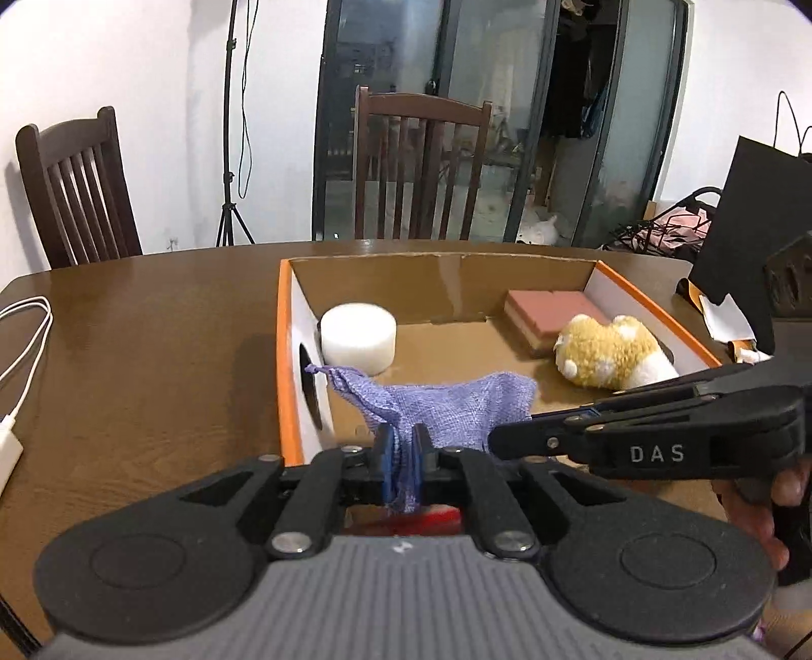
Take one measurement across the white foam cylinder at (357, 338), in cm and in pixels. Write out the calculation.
True size ≈ 5.8 cm
Opposite edges: (319, 335), (395, 342)
Apparent size = √((395 - 319)² + (342 - 335)²) = 76 px
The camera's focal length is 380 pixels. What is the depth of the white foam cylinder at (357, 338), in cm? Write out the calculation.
Depth = focal length · true size / apparent size = 380 · 5.8 / 76 = 29.0 cm
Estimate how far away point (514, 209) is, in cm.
206.6
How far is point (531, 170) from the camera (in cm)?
191.8
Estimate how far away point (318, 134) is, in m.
1.54
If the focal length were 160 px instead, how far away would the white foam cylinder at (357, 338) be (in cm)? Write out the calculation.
Depth = focal length · true size / apparent size = 160 · 5.8 / 76 = 12.2 cm
